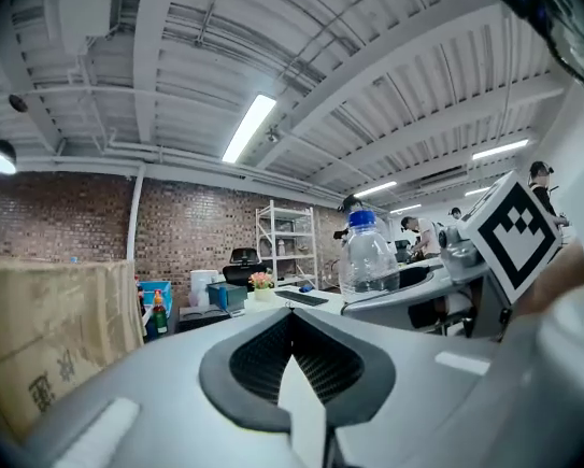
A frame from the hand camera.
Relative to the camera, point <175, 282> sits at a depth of 214 centimeters.
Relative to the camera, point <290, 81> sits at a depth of 142 centimeters.
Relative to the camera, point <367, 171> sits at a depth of 372 centimeters.
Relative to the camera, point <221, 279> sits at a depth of 223 centimeters.
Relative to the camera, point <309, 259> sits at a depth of 382 centimeters.
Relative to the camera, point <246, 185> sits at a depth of 313 centimeters.
